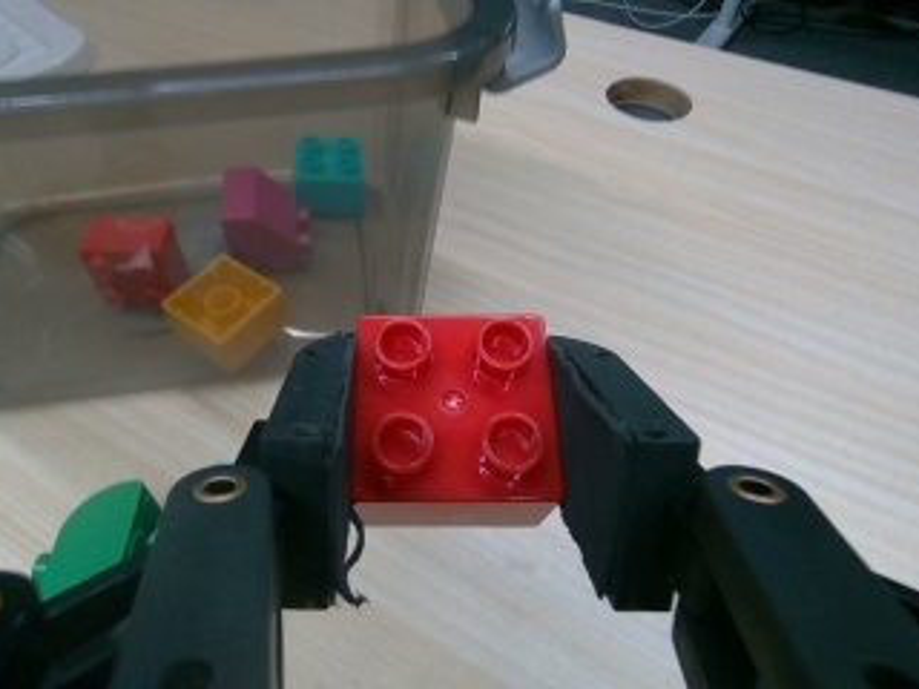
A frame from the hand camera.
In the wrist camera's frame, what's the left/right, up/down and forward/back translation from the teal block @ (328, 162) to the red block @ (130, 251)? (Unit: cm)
left: 5.6 centimetres, down: 2.1 centimetres, forward: 1.3 centimetres
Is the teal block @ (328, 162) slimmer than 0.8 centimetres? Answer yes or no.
no
